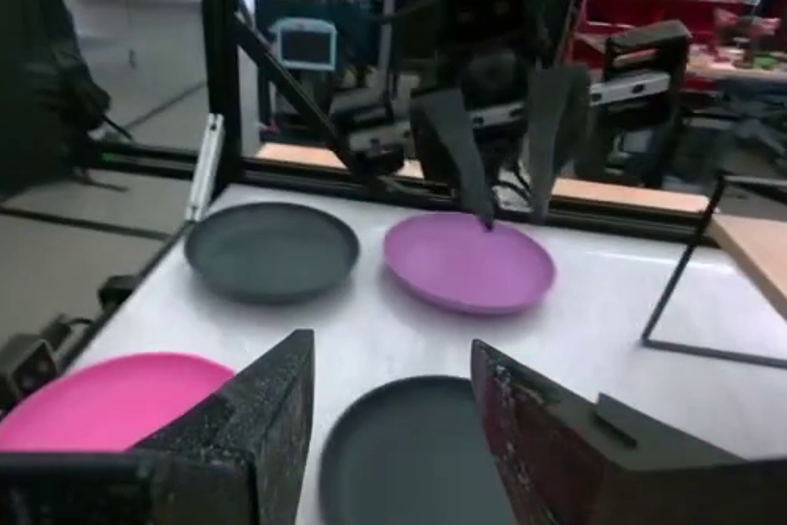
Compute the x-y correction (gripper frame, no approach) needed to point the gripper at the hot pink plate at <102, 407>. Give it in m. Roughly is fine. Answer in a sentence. In the gripper's frame, pointing the fingers straight at the hot pink plate at <102, 407> calls for a shift of 0.19 m left and 0.18 m down.
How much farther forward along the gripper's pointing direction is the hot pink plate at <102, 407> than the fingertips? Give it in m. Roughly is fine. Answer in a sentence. The approach depth from the fingertips to the hot pink plate at <102, 407> is about 0.22 m.
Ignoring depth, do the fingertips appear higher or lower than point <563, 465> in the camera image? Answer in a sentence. In the camera image, the fingertips appear higher than point <563, 465>.
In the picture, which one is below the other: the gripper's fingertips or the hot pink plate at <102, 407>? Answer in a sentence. The hot pink plate at <102, 407> appears below the gripper's fingertips in the picture.
